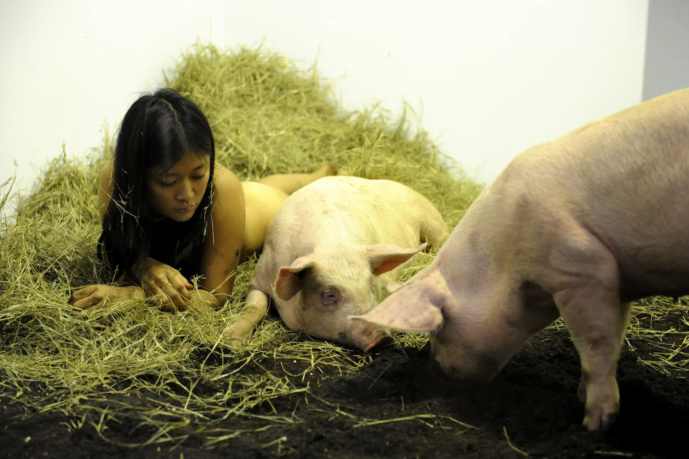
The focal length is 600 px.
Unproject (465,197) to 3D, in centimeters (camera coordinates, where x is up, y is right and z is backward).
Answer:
(29, 112, -555)

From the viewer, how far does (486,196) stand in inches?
99.6

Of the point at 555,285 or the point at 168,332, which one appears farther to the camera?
the point at 168,332

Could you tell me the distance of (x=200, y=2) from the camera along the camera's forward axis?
588 centimetres

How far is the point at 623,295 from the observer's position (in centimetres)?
244

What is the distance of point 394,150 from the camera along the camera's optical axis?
5859 mm

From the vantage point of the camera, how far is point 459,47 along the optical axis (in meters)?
5.74

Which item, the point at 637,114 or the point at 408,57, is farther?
the point at 408,57

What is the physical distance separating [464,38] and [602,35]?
1.22m

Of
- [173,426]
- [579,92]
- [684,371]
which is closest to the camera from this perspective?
[173,426]

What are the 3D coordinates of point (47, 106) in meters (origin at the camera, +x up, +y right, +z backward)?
(0.89, -2.16, -4.34)

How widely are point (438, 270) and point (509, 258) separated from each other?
0.33 meters

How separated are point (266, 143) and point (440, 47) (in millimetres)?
1932

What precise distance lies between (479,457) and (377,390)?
2.15 ft

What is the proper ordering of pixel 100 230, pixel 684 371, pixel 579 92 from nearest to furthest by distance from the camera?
pixel 684 371
pixel 100 230
pixel 579 92

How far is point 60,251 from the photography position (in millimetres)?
3795

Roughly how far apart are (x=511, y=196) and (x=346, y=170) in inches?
119

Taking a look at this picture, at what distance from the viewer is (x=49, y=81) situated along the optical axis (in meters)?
4.34

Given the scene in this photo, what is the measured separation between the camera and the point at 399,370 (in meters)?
2.76

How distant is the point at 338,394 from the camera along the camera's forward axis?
2576 millimetres

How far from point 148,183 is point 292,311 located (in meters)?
1.07

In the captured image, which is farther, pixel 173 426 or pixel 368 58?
pixel 368 58

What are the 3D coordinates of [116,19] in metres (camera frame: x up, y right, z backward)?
(1.71, -1.87, -4.88)
